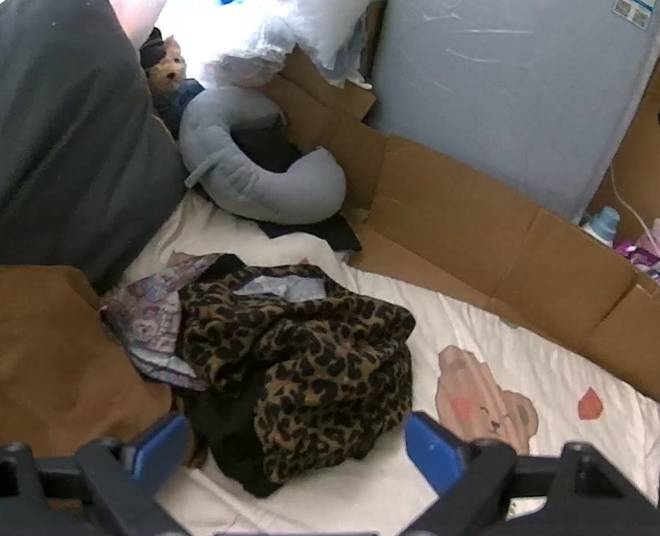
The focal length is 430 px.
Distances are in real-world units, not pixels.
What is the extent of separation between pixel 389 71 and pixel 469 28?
169mm

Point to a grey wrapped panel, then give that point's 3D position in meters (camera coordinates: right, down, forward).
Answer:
[512,47], at (0.293, -0.357, 0.564)

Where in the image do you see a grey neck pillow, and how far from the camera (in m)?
(242, 179), 0.627 m

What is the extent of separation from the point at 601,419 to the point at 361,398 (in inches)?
18.86

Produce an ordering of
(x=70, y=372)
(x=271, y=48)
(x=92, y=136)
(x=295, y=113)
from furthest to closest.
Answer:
(x=295, y=113) → (x=271, y=48) → (x=92, y=136) → (x=70, y=372)

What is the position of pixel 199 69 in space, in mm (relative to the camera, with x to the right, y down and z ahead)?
(-225, -365, 680)

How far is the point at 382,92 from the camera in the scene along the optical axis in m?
0.72

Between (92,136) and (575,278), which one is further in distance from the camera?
(575,278)

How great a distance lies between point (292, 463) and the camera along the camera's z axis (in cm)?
42.9

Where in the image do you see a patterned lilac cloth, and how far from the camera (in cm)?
(151, 316), 49.7 cm

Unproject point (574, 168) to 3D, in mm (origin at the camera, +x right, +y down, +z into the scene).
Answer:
(420, -181, 626)

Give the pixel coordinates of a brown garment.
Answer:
(19,351)

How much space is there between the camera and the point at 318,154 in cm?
74.5

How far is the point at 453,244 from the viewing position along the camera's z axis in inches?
30.92

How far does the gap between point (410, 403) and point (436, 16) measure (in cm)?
60.9

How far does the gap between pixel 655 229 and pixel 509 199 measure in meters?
0.44

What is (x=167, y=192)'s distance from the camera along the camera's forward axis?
60.8 cm

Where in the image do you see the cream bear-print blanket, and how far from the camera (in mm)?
[518,374], 650 mm

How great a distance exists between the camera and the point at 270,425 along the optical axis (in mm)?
414

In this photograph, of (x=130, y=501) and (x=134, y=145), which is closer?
(x=130, y=501)

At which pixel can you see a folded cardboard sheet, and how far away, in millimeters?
[500,242], 726 millimeters

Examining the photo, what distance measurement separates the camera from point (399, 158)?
753 millimetres

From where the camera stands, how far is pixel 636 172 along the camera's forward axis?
2.472 feet
